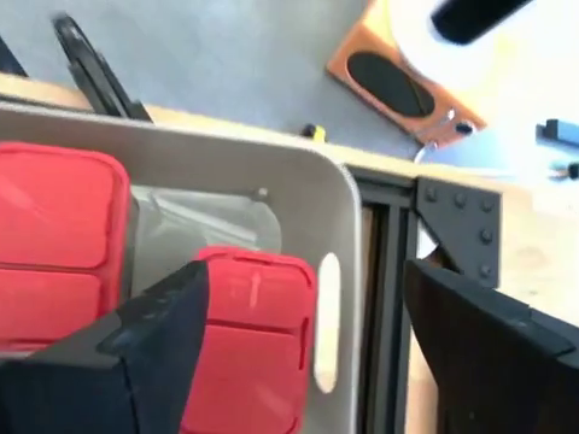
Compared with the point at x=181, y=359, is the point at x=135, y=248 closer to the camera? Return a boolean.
false
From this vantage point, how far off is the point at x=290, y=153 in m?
0.161
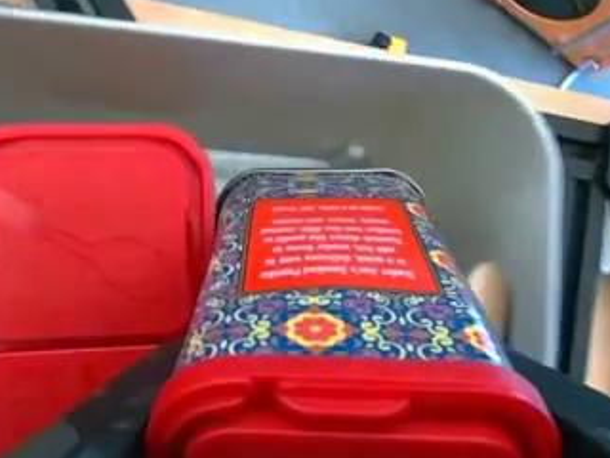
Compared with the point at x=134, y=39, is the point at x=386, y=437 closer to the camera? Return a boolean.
true
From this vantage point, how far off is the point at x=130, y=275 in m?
0.107
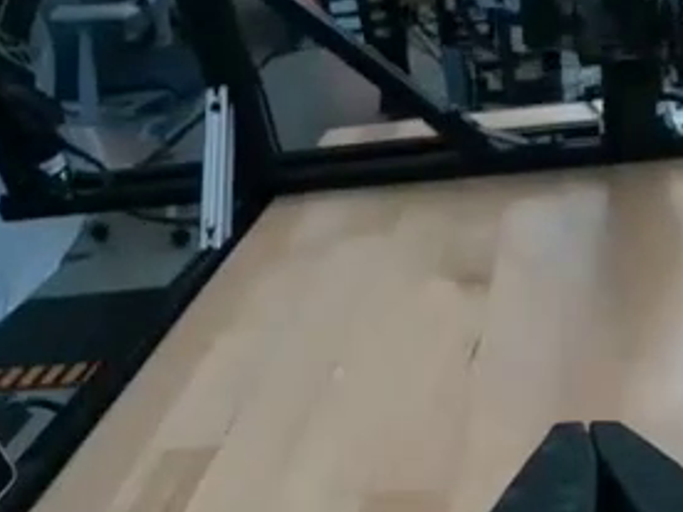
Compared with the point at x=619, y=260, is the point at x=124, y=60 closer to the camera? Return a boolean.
false
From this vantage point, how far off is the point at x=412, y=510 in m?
0.381
